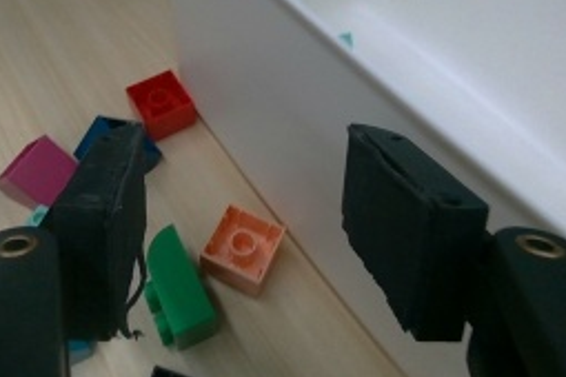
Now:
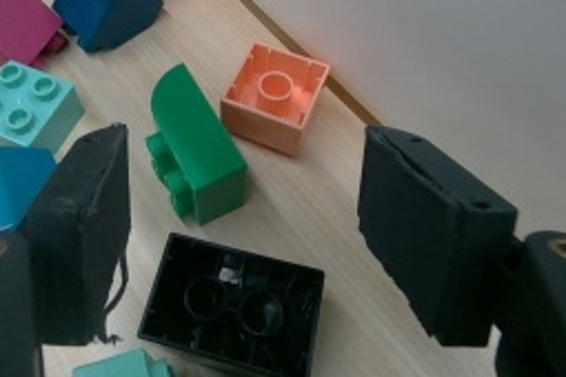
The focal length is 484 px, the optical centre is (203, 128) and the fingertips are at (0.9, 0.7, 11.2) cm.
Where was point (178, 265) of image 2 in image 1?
out of view
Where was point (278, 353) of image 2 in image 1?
out of view
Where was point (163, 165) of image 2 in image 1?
[153, 306]
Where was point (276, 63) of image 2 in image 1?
[244, 223]
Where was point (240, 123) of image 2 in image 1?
[214, 270]
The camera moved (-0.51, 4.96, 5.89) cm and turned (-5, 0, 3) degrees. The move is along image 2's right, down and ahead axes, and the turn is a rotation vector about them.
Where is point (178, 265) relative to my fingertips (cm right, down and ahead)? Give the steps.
Same point in image 1: out of view, so can't triangulate
Estimated depth: about 14.5 cm
Right of the camera = (x - centre x) * depth / focal length = (178 - 203) * 14.5 / 484 = -0.7 cm
Down from the camera = (y - centre y) * depth / focal length = (265 - 128) * 14.5 / 484 = 4.1 cm
From the fingertips = (right, down, depth) - fingertips = (-0.7, 4.1, 14.5) - (0.9, 0.7, 11.2) = (-1.6, 3.4, 3.3) cm
Between the fingers? no
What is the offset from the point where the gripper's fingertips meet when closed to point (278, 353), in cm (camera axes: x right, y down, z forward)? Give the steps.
Same point in image 1: out of view, so can't triangulate
Estimated depth: about 13.3 cm
Right of the camera = (x - centre x) * depth / focal length = (278 - 203) * 13.3 / 484 = 2.1 cm
Down from the camera = (y - centre y) * depth / focal length = (353 - 128) * 13.3 / 484 = 6.2 cm
From the fingertips = (right, down, depth) - fingertips = (2.1, 6.2, 13.3) - (0.9, 0.7, 11.2) = (1.2, 5.5, 2.1) cm
Between the fingers? no
